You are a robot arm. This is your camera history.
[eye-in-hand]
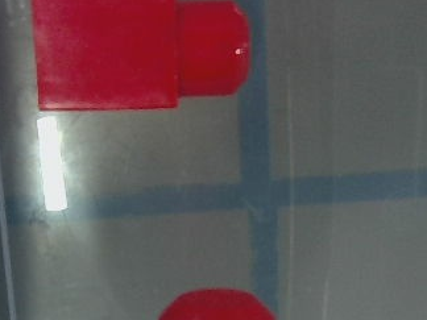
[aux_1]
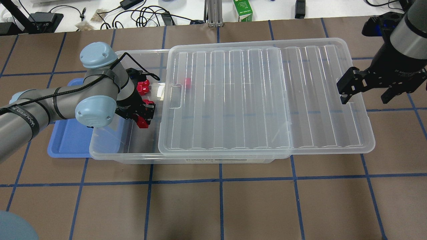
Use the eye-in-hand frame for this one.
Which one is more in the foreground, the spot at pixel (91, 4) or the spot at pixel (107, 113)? spot at pixel (91, 4)
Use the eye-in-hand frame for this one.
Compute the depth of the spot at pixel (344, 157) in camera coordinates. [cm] 21.1
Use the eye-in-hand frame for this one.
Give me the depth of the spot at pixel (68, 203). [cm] 20.3
